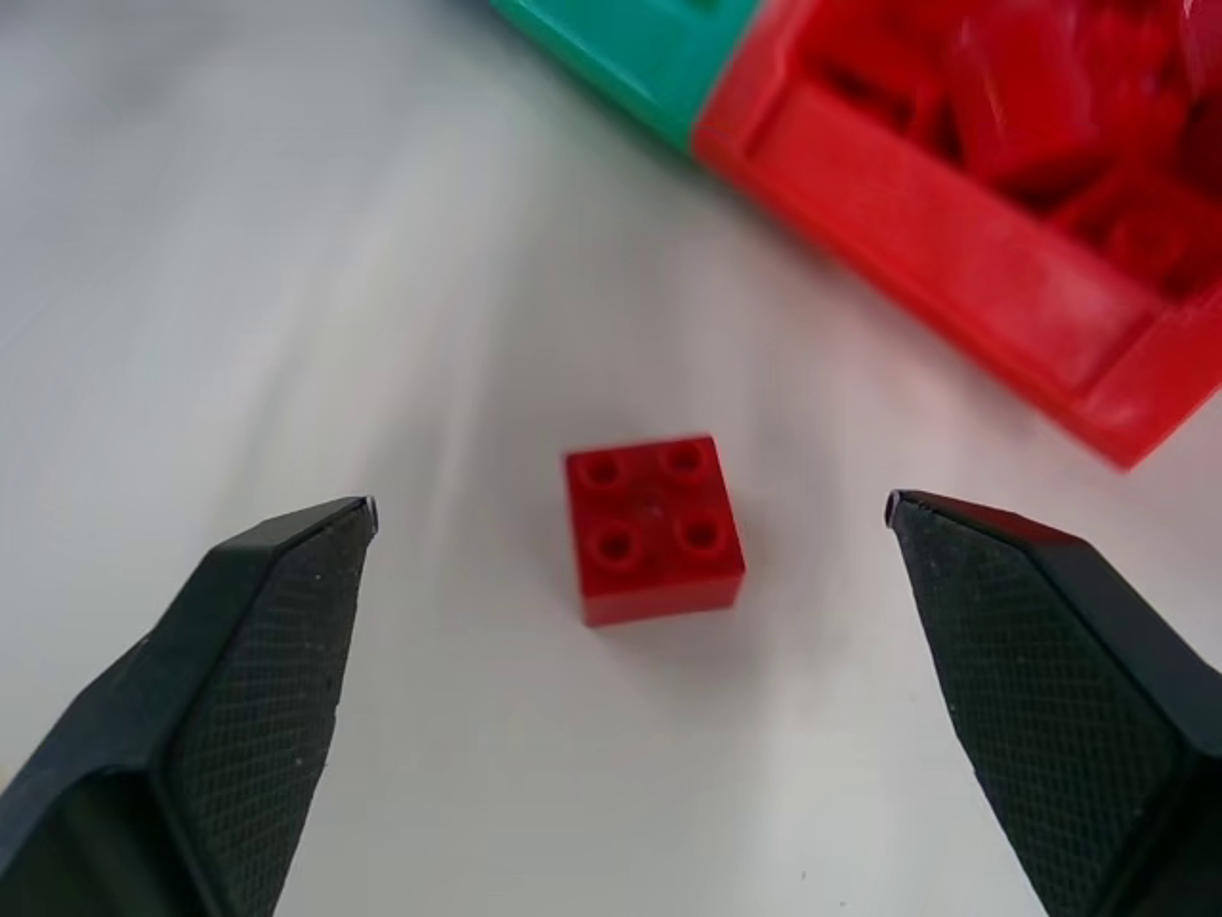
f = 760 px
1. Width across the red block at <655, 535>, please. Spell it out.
thirty-one millimetres
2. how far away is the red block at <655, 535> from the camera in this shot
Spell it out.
one hundred forty-five millimetres
